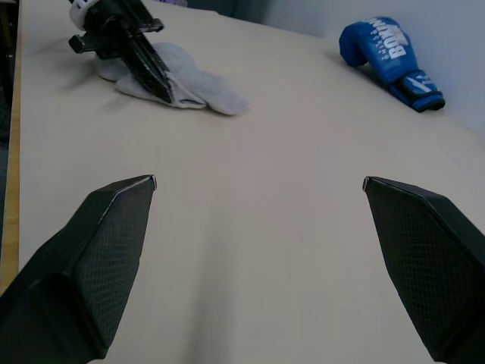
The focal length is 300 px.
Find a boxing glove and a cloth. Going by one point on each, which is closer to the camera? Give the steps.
Boxing glove: pixel (376, 41), depth ≈ 65.2 cm
Cloth: pixel (198, 89), depth ≈ 35.3 cm
Comparison: 35.3 < 65.2
Closer: cloth
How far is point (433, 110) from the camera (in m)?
0.65
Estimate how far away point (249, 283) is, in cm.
17.6
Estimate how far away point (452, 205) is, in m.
0.07
